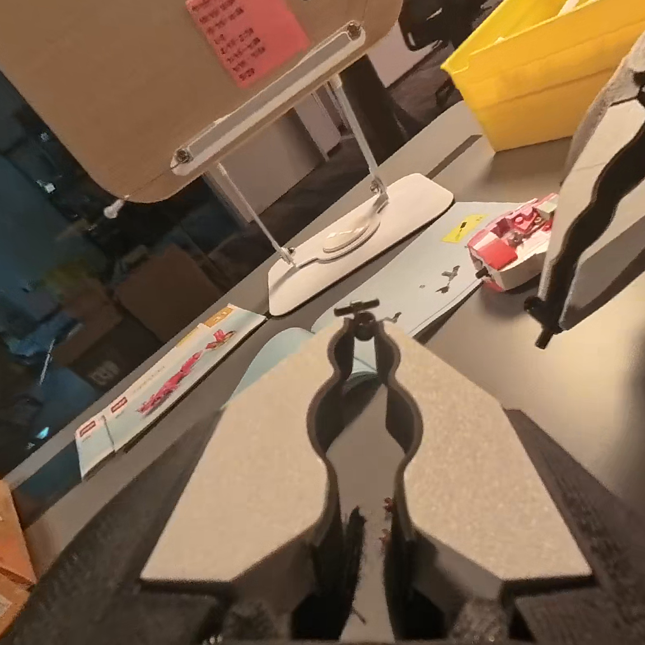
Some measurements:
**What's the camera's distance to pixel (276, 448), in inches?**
3.4 in

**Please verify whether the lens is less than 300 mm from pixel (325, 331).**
Yes

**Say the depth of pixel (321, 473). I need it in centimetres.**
7.8 cm

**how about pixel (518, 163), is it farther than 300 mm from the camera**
Yes

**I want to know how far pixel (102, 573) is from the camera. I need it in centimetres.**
6.5 cm

